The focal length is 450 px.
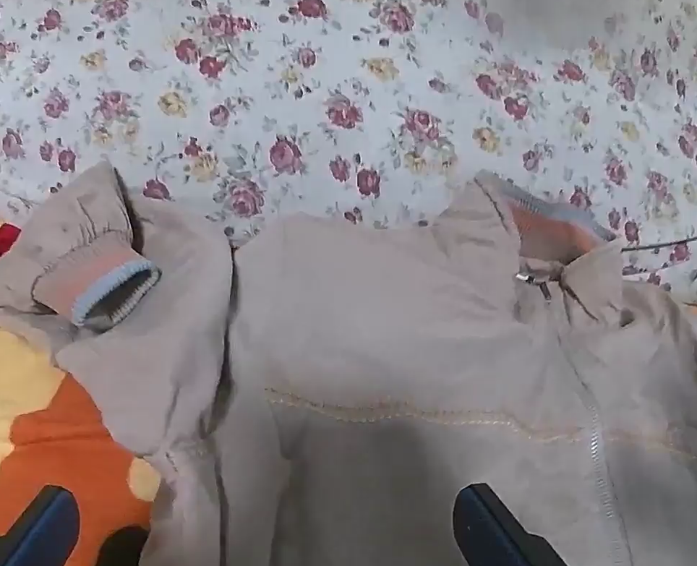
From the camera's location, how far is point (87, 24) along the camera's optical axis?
32.4 centimetres

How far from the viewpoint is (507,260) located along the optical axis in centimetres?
33.0

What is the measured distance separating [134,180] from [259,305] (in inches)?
7.20

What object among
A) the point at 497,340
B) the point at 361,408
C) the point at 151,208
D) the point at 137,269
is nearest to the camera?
the point at 361,408

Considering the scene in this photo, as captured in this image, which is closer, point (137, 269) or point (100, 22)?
point (137, 269)

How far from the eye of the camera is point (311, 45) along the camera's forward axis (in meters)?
0.343

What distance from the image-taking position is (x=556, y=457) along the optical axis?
201 mm

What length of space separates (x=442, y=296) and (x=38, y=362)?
26.5 centimetres

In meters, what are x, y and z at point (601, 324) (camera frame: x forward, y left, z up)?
(0.306, -0.198, -0.023)

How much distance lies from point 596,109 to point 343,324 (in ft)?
1.130

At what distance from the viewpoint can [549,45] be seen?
0.371 meters

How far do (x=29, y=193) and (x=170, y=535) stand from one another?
0.353 m

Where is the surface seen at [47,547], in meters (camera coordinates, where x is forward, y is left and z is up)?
(0.067, 0.064, -0.056)

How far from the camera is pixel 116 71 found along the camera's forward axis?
0.331 meters

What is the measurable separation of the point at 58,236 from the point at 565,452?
12.88 inches

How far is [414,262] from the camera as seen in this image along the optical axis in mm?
313

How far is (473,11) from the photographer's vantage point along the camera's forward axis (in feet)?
1.166

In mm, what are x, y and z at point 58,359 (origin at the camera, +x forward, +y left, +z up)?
(193, 149, -36)

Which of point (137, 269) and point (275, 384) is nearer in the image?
point (275, 384)

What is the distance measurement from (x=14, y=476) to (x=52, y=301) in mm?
107

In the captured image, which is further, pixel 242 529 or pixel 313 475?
pixel 313 475

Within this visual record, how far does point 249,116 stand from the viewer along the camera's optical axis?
0.338 metres

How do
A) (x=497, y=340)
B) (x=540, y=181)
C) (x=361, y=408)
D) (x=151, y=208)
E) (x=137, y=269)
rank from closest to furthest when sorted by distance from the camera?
(x=361, y=408), (x=137, y=269), (x=497, y=340), (x=151, y=208), (x=540, y=181)
